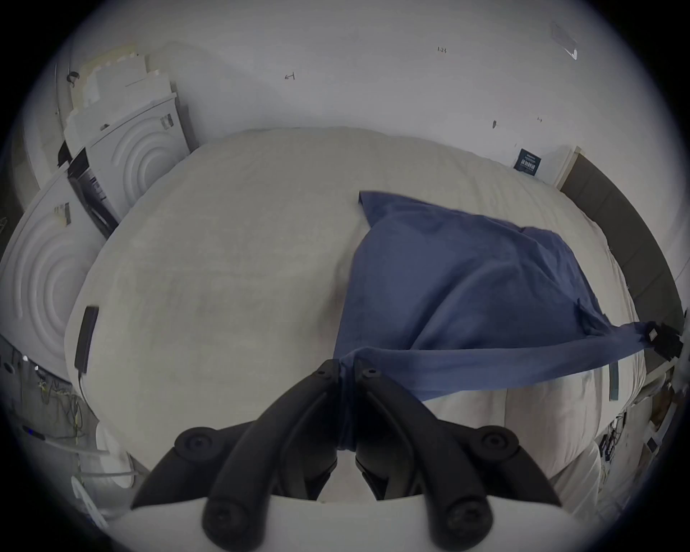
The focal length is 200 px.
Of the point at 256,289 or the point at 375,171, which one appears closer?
the point at 256,289

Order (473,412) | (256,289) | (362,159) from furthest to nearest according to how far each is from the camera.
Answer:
(362,159) → (256,289) → (473,412)

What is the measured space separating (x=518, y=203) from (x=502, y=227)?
0.313 metres

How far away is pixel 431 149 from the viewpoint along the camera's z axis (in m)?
0.649

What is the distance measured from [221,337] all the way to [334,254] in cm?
20.2

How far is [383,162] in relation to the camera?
1.677 ft

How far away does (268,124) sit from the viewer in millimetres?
784

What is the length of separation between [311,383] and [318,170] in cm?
50.2

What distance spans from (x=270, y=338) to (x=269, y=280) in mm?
86

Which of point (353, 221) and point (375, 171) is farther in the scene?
point (375, 171)

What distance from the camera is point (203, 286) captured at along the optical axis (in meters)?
0.274

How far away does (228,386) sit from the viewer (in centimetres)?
20.1

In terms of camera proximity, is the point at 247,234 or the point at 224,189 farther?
the point at 224,189

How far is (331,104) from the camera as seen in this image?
2.313 feet

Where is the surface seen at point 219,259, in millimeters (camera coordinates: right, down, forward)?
(-213, -30, 304)

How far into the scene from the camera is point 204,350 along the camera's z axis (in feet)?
0.727

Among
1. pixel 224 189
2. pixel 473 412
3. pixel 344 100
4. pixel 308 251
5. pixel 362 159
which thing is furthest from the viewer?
pixel 344 100

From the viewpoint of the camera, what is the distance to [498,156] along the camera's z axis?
75.5cm

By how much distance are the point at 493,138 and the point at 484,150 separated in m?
0.090

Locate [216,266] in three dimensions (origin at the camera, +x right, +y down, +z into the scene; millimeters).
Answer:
(-212, -18, 296)

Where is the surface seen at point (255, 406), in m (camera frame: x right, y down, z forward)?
(-0.104, 0.150, 0.192)

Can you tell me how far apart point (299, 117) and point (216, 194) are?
0.658 meters

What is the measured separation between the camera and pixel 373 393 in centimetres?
7.4
